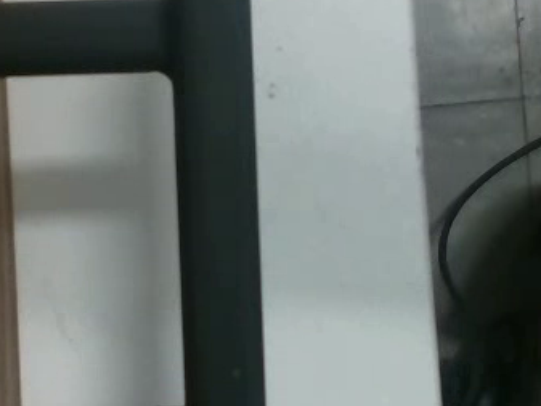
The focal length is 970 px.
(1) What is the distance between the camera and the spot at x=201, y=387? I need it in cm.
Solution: 15.4
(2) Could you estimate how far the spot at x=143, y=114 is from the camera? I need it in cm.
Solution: 25.6
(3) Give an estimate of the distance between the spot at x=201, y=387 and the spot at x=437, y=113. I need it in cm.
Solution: 74.2
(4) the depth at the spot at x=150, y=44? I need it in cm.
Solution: 16.5
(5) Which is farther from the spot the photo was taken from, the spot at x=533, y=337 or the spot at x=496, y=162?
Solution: spot at x=496, y=162
